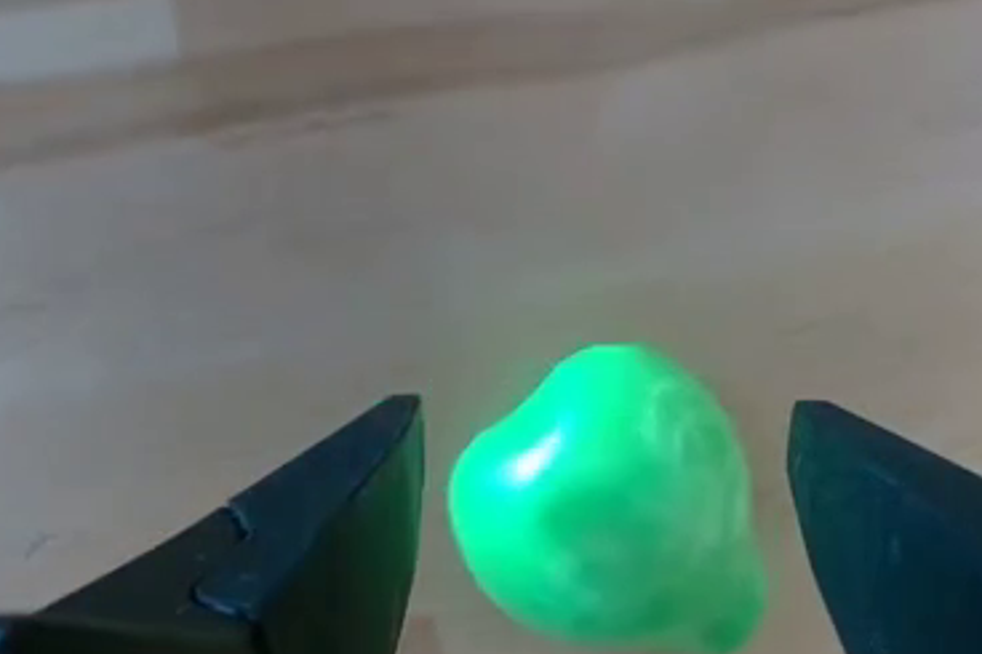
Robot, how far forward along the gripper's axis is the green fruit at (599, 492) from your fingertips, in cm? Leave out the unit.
1.1

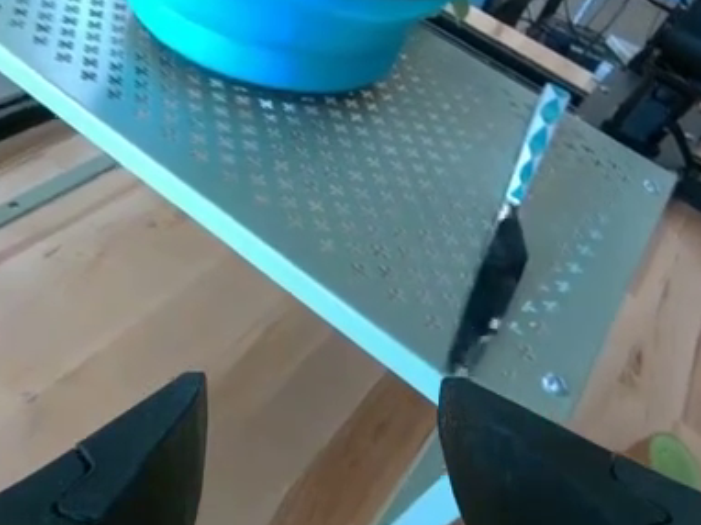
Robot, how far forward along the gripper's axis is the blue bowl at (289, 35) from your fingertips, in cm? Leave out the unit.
16.1

